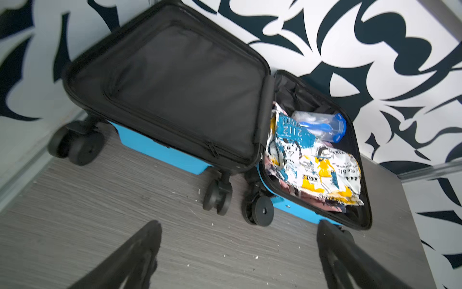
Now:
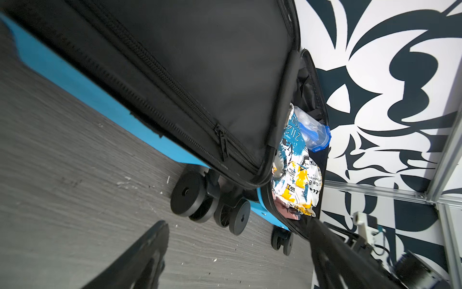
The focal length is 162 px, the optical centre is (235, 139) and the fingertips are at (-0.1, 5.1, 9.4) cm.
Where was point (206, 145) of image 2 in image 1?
[201, 151]
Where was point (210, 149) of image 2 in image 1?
[203, 153]
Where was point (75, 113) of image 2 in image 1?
[143, 162]
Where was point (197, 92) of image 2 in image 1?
[189, 126]
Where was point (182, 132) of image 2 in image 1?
[181, 145]
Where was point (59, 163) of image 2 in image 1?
[140, 188]
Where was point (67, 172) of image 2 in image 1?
[144, 192]
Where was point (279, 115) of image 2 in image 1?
[261, 121]
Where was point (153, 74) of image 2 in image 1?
[161, 124]
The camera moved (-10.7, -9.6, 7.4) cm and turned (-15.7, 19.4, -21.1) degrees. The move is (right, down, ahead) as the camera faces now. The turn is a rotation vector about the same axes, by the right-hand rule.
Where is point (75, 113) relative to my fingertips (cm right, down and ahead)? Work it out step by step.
Match in image 1: (143, 162)
Lens distortion: small, but non-square pixels can throw off triangulation
Depth ≈ 16.3 cm
Right of the camera ≈ -16.2 cm
Down from the camera ≈ -2.4 cm
From the fingertips = (right, down, depth) − fingertips = (-16.2, -2.4, 16.3) − (-0.1, 5.1, 9.4) = (-16.1, -7.5, 6.9) cm
Is that point where the fingertips would close? no
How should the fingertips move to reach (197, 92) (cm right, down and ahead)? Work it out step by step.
Match in image 1: (189, 126)
Lens distortion: small
Without the rotation = (189, 126) rotated by (15.7, -19.4, 21.1) degrees = (134, 41)
Disparity in x = 134 − 197 = -63 px
Pixels from centre = 134 − 235 = -101 px
Depth = (focal length × move right − pixels from centre × move ahead) / disparity = (162 × (-10.7) − (-101) × 7.4) / (-63) = (-1733.4 − (-747.4)) / (-63) = -986 / (-63) = 15.7 cm
Right of the camera ≈ -3.6 cm
Down from the camera ≈ -4.2 cm
From the fingertips = (right, down, depth) − fingertips = (-3.6, -4.2, 15.7) − (-0.1, 5.1, 9.4) = (-3.5, -9.3, 6.3) cm
Is that point where the fingertips would close? no
